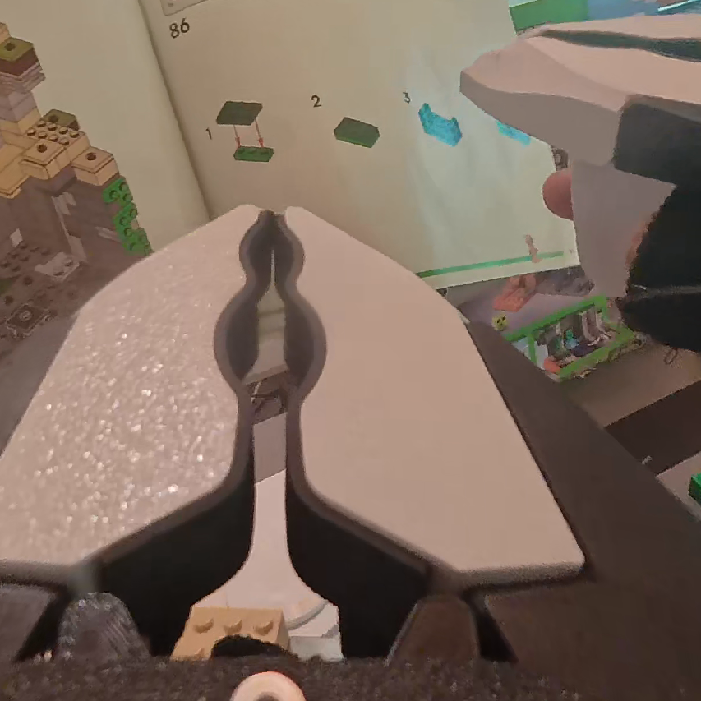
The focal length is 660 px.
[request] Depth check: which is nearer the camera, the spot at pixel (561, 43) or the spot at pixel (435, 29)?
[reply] spot at pixel (561, 43)
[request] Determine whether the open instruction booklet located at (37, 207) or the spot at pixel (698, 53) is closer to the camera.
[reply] spot at pixel (698, 53)
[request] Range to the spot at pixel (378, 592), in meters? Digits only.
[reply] 0.073
